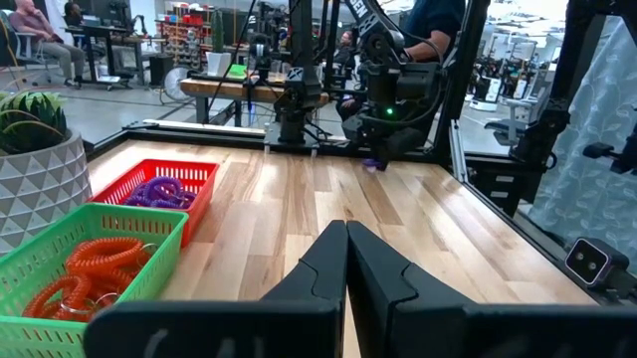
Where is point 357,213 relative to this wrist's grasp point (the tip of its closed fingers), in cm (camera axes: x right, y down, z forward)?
(4.8, 3.0, 40.4)

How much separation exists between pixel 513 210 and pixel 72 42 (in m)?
4.80

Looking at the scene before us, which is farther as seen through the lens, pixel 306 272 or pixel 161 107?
pixel 161 107

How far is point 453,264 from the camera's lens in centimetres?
41.3

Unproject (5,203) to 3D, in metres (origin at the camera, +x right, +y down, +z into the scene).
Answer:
(-0.277, 0.018, 0.280)

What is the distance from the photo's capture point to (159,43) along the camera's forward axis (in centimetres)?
365.1

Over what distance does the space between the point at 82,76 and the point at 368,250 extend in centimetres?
488.5

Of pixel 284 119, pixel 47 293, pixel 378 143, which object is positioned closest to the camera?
pixel 47 293

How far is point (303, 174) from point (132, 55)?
448.9cm

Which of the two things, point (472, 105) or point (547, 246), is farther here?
point (472, 105)

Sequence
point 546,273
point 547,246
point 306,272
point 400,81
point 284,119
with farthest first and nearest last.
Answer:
point 284,119
point 400,81
point 547,246
point 546,273
point 306,272

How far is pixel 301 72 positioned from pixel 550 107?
59.3 cm

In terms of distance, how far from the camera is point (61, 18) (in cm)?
348.5

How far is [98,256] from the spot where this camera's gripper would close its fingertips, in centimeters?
29.0

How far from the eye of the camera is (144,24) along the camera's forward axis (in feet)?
12.28

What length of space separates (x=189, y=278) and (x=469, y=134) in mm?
3713

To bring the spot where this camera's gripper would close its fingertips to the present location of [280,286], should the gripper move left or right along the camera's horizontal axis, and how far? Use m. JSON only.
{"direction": "left", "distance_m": 0.018}

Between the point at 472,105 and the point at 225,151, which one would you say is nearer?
the point at 225,151

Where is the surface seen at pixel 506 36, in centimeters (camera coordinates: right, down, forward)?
(210.8, -166.8, 363.8)

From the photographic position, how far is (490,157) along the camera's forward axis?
2.707 ft

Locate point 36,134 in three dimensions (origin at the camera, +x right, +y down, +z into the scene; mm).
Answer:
(-265, -44, 297)

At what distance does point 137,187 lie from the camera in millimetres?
441

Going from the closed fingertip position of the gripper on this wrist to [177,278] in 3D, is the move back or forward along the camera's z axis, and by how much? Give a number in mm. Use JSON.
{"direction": "forward", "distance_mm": 222}

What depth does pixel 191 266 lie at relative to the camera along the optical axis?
35.4 cm

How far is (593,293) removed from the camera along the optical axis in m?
0.38

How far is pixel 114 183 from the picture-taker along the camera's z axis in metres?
0.40

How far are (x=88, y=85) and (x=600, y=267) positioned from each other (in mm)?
5263
